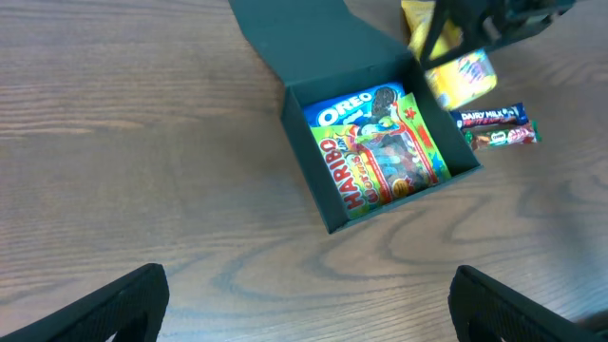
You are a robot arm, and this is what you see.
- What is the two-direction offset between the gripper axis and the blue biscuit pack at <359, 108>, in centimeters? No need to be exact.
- 8cm to the right, 4cm down
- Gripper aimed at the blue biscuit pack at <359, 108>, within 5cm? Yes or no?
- No
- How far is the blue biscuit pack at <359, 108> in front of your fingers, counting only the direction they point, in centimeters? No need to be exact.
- 37cm
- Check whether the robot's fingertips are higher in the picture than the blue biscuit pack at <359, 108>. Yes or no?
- No
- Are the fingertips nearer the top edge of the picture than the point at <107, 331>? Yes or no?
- Yes
